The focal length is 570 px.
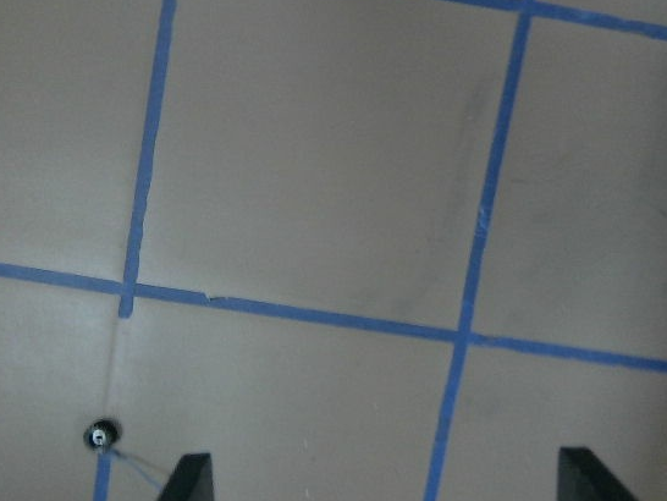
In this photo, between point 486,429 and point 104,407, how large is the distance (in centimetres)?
28.7

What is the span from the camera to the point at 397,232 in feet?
1.354

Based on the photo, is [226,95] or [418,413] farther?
[418,413]

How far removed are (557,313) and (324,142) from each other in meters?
0.214

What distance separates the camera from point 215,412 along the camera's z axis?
0.423 meters

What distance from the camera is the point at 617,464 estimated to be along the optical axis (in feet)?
1.430

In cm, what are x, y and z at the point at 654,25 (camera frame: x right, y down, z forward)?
(22.8, -16.1, 40.3)

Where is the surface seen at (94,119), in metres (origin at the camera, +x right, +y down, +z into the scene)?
(-0.166, -0.091, 0.398)

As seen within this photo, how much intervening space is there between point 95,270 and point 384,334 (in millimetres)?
214

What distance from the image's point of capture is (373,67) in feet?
1.314

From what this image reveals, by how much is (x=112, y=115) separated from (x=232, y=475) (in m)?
0.277

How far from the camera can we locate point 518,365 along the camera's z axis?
1.395ft

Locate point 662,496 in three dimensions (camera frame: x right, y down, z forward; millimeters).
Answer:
(259, 194, 440)

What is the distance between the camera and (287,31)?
39.6 centimetres

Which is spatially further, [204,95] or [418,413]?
[418,413]

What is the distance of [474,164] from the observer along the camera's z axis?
16.11 inches

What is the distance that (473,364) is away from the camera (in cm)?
42.4

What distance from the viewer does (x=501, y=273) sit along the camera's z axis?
418mm

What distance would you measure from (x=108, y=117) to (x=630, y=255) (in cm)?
39.0

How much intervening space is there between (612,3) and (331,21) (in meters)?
0.199
